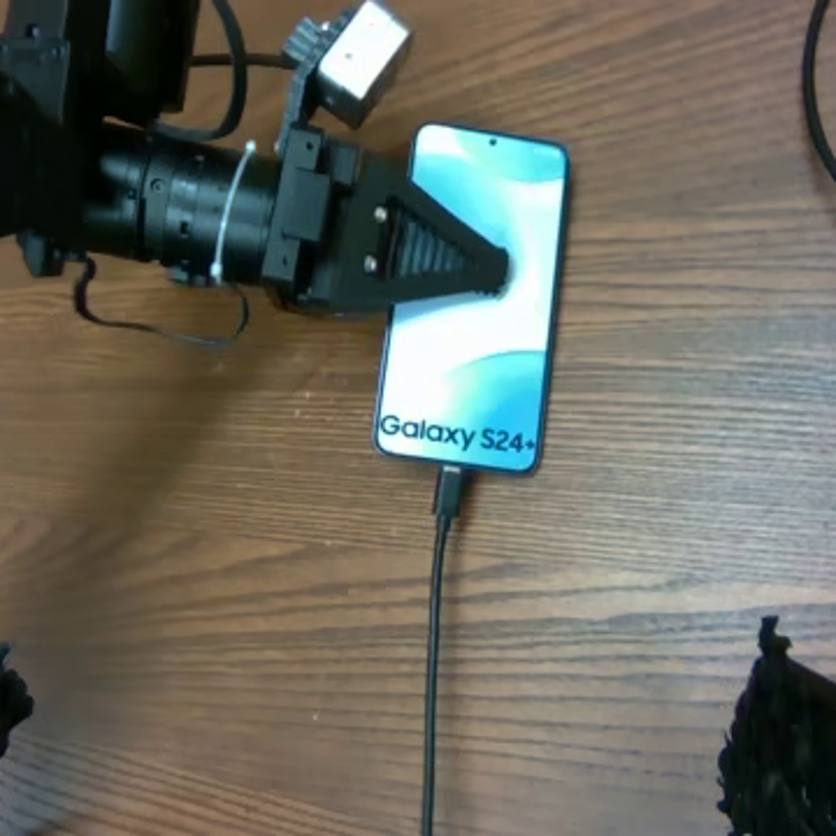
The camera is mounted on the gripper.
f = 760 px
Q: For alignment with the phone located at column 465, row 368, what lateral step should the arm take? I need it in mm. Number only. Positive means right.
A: +38
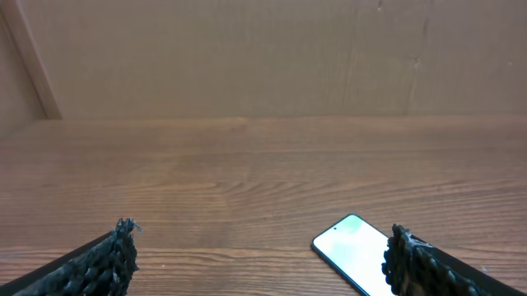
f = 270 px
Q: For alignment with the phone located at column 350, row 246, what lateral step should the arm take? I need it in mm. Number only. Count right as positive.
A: +94
